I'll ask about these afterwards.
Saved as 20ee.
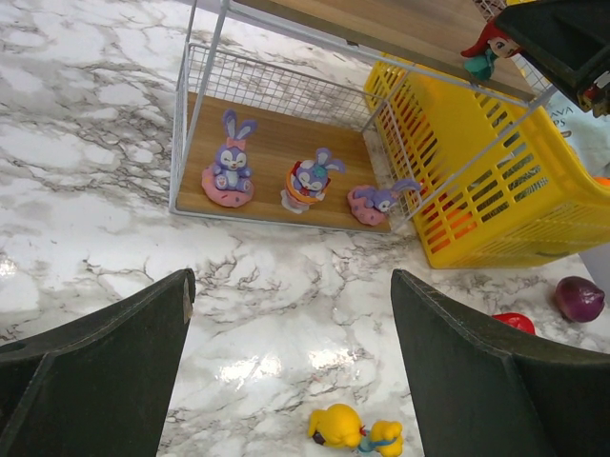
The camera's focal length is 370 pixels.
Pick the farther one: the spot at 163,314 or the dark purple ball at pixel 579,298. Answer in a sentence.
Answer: The dark purple ball at pixel 579,298 is deeper.
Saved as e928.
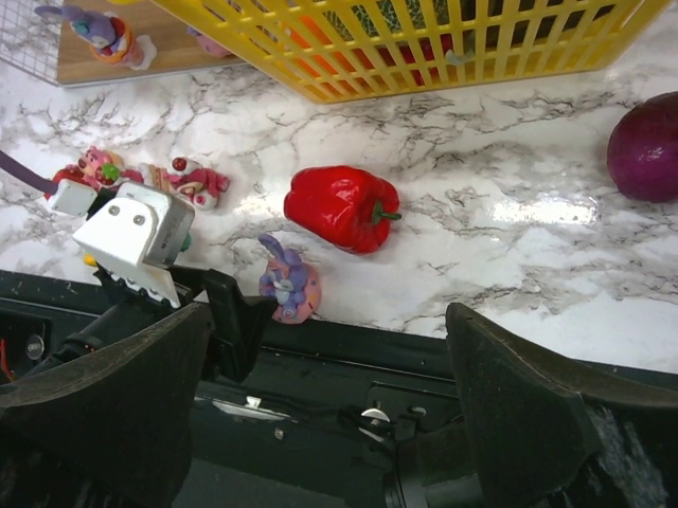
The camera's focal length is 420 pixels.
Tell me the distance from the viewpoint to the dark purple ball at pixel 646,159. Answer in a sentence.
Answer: I'd estimate 27.5 cm.
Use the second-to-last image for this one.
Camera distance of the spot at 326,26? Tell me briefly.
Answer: Around 25.9 cm.
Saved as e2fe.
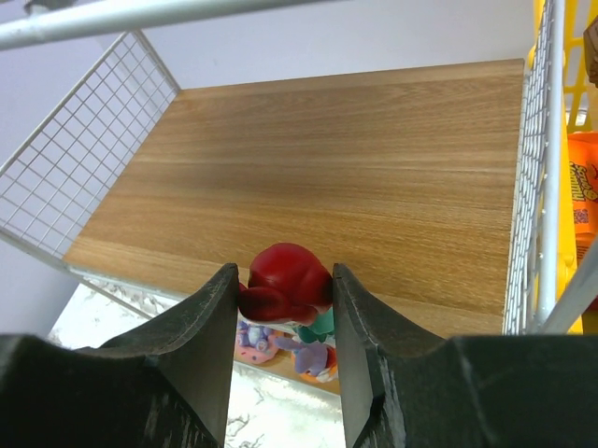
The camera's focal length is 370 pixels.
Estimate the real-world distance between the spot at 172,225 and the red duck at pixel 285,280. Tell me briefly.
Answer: Approximately 14.1 cm.
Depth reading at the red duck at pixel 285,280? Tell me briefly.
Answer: 13.5 cm from the camera.
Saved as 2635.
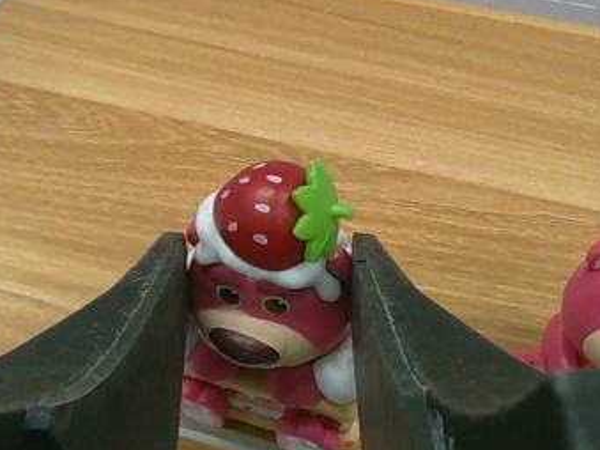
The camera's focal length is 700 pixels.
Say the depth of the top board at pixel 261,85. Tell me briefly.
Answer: Looks like 24.5 cm.
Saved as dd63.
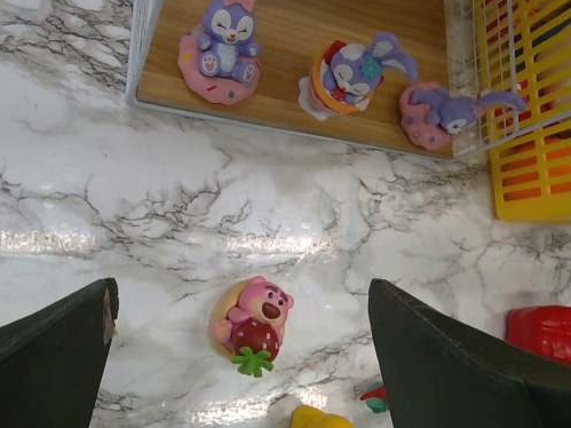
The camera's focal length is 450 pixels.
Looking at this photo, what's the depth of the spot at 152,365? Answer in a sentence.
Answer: It's 29.5 cm away.
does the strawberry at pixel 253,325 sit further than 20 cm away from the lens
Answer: Yes
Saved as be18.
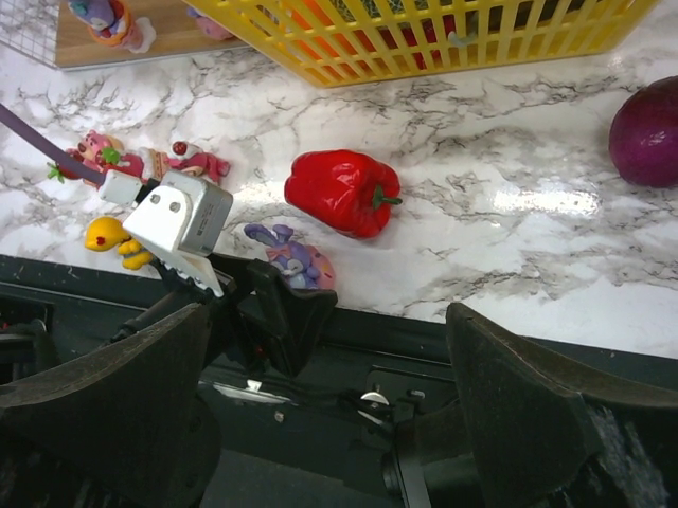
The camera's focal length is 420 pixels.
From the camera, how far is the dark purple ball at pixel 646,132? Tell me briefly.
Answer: 27.4 cm.
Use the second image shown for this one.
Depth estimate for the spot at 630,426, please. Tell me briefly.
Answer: Estimated at 5.3 cm.
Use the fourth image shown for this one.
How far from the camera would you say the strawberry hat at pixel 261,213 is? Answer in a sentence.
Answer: The camera is 12.8 cm from the strawberry hat at pixel 261,213.
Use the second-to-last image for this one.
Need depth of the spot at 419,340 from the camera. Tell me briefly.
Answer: Approximately 10.3 cm.
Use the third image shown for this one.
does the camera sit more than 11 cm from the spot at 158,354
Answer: No
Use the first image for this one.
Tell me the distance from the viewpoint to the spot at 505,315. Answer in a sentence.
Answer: The spot at 505,315 sits about 47.0 cm away.
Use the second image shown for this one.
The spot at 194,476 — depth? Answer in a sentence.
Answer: I'd say 43.0 cm.
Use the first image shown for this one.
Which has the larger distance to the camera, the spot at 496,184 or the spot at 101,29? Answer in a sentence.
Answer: My answer is the spot at 101,29.
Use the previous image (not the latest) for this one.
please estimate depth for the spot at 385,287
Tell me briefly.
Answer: 13.4 cm or so.
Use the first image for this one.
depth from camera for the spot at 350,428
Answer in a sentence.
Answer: It's roughly 32.1 cm from the lens.
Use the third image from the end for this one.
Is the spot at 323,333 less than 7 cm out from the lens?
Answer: No
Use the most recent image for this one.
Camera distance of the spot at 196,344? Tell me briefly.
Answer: Approximately 13.5 cm.
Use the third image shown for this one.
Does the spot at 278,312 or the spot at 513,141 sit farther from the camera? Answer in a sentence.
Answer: The spot at 513,141 is the farther one.
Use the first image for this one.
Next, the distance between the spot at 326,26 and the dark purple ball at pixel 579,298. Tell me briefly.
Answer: Roughly 59.0 cm in a straight line.
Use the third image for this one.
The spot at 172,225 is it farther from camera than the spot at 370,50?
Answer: No
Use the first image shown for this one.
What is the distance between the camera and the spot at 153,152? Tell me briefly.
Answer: Somewhere near 44.4 cm.
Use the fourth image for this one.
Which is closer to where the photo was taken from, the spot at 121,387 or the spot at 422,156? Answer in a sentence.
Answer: That would be the spot at 121,387.
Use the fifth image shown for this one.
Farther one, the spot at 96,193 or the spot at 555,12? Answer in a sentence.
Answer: The spot at 555,12 is further away.
